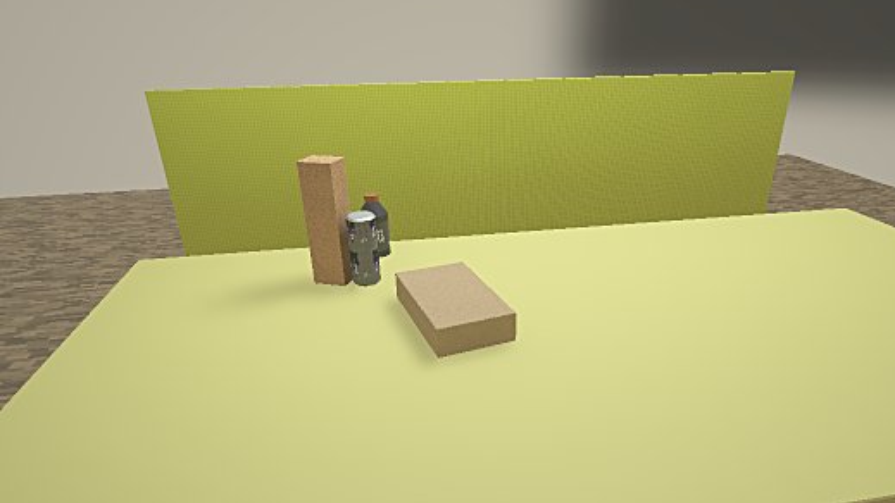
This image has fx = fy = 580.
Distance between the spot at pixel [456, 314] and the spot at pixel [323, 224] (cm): 34.0
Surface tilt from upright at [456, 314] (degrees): 90
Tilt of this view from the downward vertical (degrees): 69
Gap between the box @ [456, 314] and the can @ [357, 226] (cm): 7.3
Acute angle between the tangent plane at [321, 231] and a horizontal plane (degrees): 90
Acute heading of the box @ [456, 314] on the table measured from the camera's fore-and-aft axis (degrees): 19
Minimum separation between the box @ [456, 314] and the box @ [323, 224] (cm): 11.7
